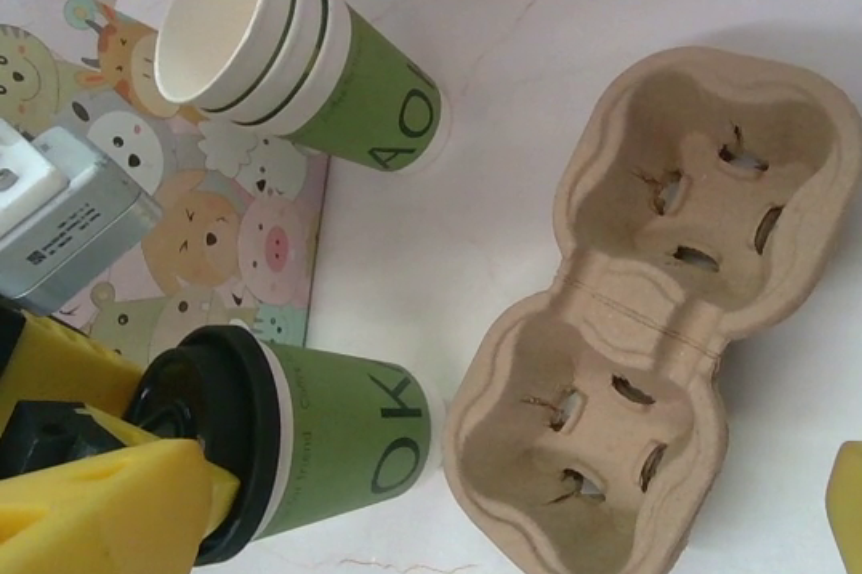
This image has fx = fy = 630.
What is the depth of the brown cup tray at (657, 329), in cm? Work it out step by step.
Actual size ≈ 21.0 cm
Opposite edges: (522, 571), (771, 61)
Size in the image = √((771 - 522)² + (571 - 61)²) = 568 px
Distance from the camera = focal length × actual size / size in the image = 630 × 21.0 / 568 = 23.3 cm
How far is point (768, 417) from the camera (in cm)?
25.3
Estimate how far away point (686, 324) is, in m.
0.230
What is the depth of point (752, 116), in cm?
23.8
